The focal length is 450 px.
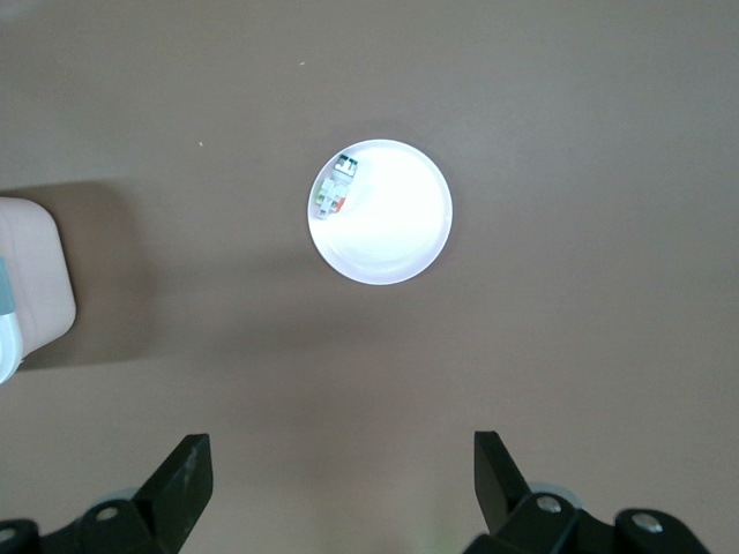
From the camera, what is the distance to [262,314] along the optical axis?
62.1 centimetres

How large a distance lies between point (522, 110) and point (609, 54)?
11.9 centimetres

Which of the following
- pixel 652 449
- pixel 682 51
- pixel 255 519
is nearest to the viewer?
pixel 682 51

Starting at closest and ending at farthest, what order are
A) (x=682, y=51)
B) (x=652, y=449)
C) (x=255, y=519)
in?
(x=682, y=51)
(x=652, y=449)
(x=255, y=519)

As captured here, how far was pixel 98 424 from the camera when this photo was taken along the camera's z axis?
26.22 inches

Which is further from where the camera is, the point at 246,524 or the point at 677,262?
the point at 246,524

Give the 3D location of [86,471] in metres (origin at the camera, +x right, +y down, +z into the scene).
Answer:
(-0.441, 0.297, 0.682)

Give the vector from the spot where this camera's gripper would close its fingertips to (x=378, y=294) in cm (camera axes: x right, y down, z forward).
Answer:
(1.9, -3.8, 44.4)

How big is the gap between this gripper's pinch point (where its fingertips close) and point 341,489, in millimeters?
565

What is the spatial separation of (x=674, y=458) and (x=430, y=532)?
1.210ft

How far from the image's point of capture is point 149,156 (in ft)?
1.93

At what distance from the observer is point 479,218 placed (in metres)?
0.58

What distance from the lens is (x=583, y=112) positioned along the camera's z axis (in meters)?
0.55

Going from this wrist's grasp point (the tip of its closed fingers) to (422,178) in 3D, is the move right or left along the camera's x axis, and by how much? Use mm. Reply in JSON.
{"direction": "right", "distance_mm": 75}

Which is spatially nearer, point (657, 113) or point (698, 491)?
point (657, 113)

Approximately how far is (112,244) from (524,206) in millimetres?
559

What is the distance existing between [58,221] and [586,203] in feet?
2.33

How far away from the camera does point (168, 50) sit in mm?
563

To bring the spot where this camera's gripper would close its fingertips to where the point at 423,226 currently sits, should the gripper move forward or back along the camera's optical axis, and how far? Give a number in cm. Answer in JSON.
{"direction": "forward", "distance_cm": 42.1}

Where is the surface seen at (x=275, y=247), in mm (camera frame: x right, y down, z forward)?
(-130, -42, 603)

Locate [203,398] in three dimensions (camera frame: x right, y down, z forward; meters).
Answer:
(-0.245, 0.175, 0.649)

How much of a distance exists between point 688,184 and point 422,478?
1.760ft

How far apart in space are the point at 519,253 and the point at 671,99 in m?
0.26

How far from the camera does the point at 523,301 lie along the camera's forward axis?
59.9 cm

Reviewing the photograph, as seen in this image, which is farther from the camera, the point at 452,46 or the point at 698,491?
the point at 698,491

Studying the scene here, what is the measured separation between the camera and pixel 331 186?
0.55 m

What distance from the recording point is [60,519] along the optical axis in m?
0.70
